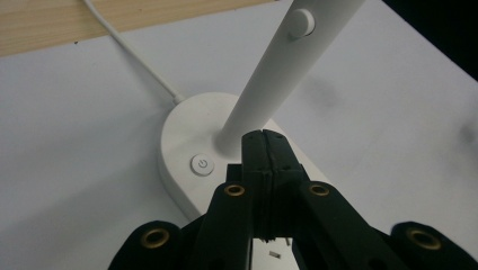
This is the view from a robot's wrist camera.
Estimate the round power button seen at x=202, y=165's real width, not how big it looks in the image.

Maybe 1.5 cm.

